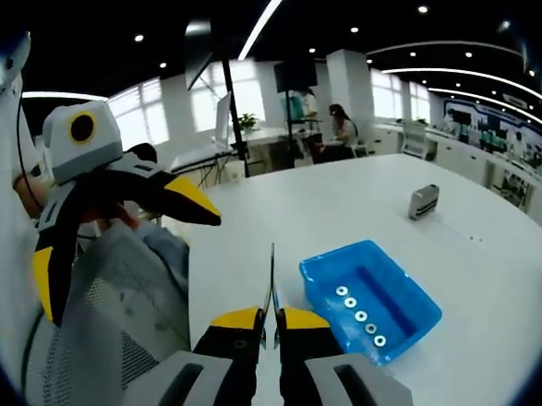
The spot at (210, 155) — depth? 74.2 cm
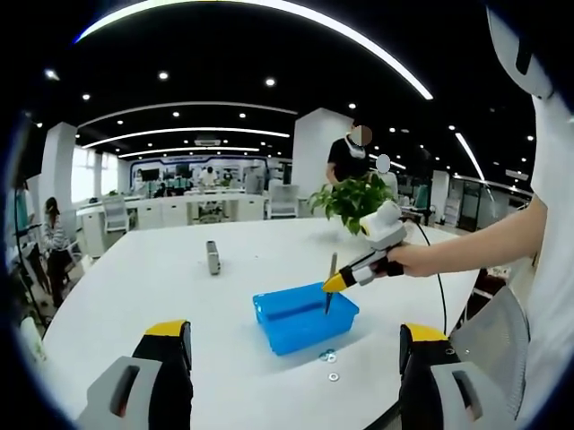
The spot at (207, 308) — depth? 35.0 cm
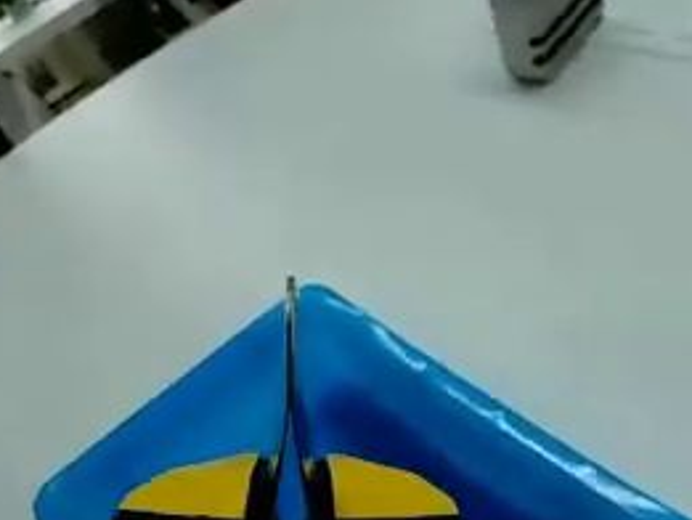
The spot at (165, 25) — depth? 209.6 cm
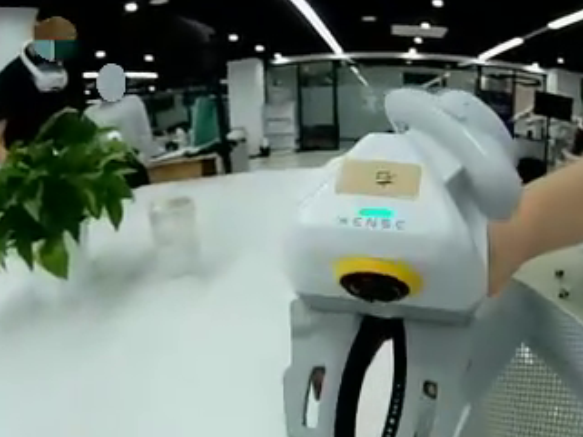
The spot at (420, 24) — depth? 433.3 cm
